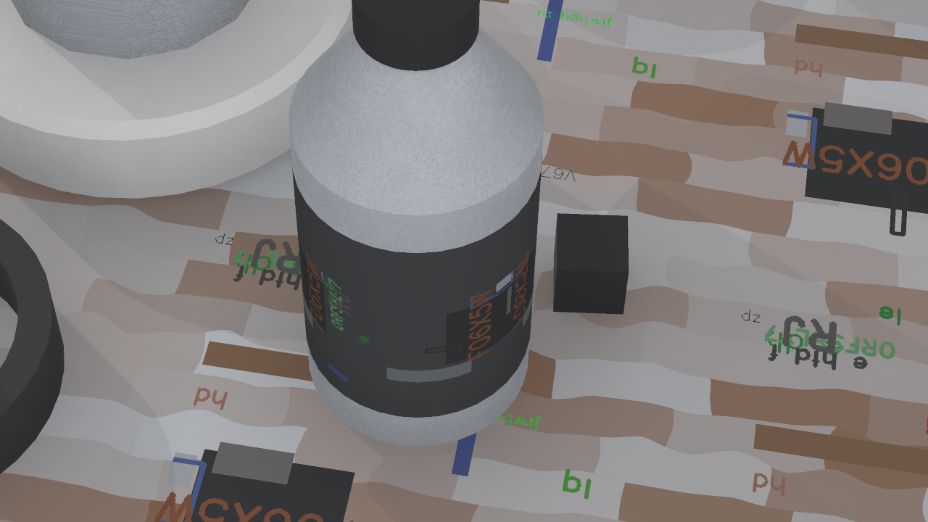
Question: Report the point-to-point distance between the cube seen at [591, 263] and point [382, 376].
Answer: 7.7 cm

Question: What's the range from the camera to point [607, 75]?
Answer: 65.8 cm

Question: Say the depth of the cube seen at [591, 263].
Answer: 58.5 cm

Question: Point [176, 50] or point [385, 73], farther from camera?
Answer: point [176, 50]

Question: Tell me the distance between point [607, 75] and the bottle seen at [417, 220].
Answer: 18.4 cm

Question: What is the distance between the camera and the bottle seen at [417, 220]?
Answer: 49.0 cm

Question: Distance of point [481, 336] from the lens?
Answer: 53.7 cm

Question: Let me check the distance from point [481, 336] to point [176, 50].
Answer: 14.6 cm

